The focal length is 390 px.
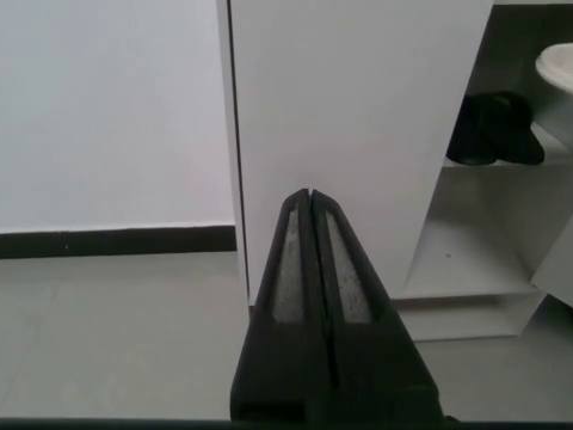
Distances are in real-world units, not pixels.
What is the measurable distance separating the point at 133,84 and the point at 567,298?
787 millimetres

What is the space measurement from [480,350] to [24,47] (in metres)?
0.944

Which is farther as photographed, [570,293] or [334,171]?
[570,293]

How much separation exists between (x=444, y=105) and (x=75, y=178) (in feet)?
2.219

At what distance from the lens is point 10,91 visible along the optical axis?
2.143 ft

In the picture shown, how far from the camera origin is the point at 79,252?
86.9 cm

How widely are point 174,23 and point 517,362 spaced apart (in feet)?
2.742

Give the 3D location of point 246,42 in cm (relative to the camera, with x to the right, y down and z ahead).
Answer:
(-3.7, -15.9, 36.6)

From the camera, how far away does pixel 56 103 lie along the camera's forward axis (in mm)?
673

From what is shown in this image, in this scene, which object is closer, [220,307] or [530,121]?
[530,121]

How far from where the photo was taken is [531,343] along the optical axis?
75.8 cm

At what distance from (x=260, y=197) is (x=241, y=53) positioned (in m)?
0.172

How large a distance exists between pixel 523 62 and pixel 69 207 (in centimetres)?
89.9

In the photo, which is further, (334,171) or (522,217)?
(522,217)

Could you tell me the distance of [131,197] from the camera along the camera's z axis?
807 mm

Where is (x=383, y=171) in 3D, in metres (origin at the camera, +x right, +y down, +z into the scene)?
(0.118, -0.053, 0.483)

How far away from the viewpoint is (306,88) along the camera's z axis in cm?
40.3

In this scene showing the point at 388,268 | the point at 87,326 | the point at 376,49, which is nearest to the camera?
the point at 376,49

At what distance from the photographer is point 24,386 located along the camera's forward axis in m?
0.671

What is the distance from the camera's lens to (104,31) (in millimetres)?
609

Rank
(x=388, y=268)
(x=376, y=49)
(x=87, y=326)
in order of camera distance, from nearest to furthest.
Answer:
(x=376, y=49) < (x=388, y=268) < (x=87, y=326)

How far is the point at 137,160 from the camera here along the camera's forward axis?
75.4 cm

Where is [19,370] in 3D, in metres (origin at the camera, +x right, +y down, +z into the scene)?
(-0.479, 0.280, 0.691)
